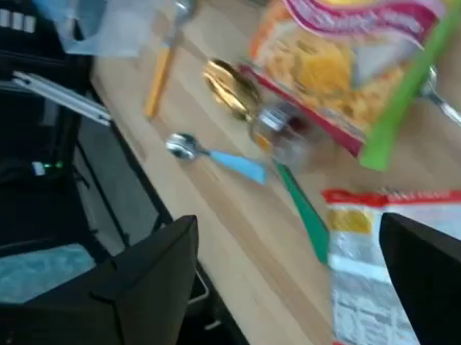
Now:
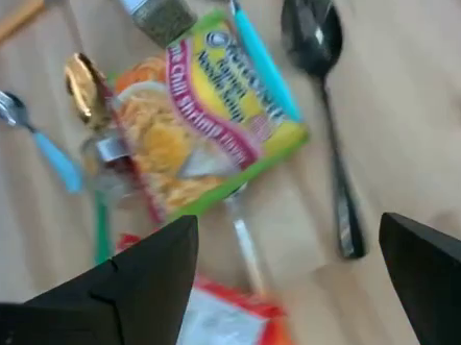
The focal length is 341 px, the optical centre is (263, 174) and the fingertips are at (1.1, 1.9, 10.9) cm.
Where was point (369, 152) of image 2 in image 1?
out of view
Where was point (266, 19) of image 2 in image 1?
out of view
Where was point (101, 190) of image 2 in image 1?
[284, 162]
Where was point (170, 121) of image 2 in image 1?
[315, 46]
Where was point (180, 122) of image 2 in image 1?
[326, 38]
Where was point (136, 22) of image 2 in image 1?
out of view
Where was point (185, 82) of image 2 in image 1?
[309, 2]
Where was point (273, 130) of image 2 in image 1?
out of view
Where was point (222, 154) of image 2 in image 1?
[393, 33]
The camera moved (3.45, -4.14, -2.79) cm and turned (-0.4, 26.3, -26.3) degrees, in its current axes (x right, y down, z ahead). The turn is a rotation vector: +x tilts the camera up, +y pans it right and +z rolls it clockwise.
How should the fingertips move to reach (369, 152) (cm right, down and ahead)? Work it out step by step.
Same point in image 1: out of view, so can't triangulate
Depth ≈ 23.9 cm
Right of the camera = (x − centre x) × depth ÷ focal length = (369 − 263) × 23.9 ÷ 341 = 7.4 cm
Down from the camera = (y − centre y) × depth ÷ focal length = (152 − 174) × 23.9 ÷ 341 = -1.5 cm
Offset = (right, down, depth) − fingertips = (7.4, -1.5, 23.9) − (1.1, 1.9, 10.9) = (6.3, -3.4, 13.0) cm
Would the fingertips close on that exact spot? no
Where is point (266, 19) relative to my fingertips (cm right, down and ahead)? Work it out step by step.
Same point in image 1: out of view, so can't triangulate
Depth ≈ 27.9 cm
Right of the camera = (x − centre x) × depth ÷ focal length = (266 − 263) × 27.9 ÷ 341 = 0.2 cm
Down from the camera = (y − centre y) × depth ÷ focal length = (19 − 174) × 27.9 ÷ 341 = -12.7 cm
Offset = (right, down, depth) − fingertips = (0.2, -12.7, 27.9) − (1.1, 1.9, 10.9) = (-0.9, -14.6, 17.0) cm
Would the fingertips close on that exact spot? no
